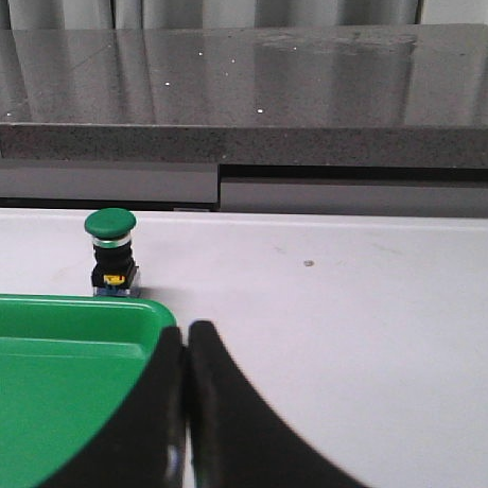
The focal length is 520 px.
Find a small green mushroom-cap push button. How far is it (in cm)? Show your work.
Pixel: (108, 223)
Opposite edges: (85, 223), (135, 223)
Apparent size = 135 - 85 = 50 px
Actual size ~ 3.6 cm
Distance = focal length * actual size / apparent size = 520 * 3.6 / 50 = 37.4 cm
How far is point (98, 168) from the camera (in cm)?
55.0
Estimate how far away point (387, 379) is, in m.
0.342
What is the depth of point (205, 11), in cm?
99.6
